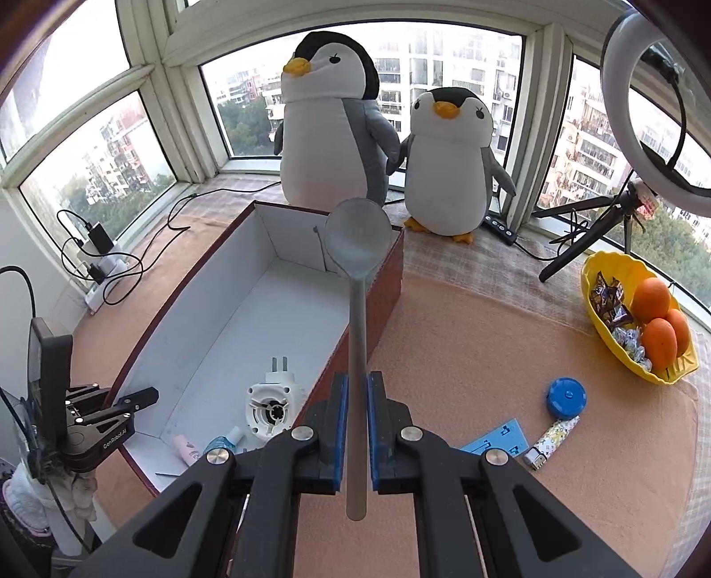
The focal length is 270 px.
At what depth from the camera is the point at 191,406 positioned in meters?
0.263

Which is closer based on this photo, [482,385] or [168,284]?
[482,385]

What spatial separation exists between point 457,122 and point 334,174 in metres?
0.187

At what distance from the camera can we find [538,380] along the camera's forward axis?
0.247 m

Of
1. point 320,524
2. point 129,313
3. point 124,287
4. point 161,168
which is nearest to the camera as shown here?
point 320,524

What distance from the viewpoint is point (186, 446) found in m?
0.220

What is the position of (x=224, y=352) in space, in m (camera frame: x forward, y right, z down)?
(0.305, -0.162, 0.076)

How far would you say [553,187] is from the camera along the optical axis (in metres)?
0.349

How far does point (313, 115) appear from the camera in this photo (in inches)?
12.47

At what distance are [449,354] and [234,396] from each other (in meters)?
0.244

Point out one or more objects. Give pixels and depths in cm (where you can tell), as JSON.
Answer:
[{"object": "patterned lighter", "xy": [551, 441], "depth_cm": 19.5}, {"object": "grey spoon", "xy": [358, 249], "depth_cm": 14.5}, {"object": "blue flat holder", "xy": [498, 441], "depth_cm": 21.2}, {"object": "ring-light tripod", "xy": [604, 225]}, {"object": "blue lid", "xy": [567, 396], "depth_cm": 21.3}, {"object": "yellow fruit bowl", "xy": [640, 320]}]

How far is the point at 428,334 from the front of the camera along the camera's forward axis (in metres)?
0.300

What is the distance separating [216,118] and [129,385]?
0.629 m

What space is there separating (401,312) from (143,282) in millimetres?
468

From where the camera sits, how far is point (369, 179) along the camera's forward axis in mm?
377

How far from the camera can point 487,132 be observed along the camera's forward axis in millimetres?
266

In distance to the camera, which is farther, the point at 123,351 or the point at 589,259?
the point at 123,351

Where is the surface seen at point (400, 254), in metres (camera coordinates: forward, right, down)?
(0.271, 0.045, -0.034)
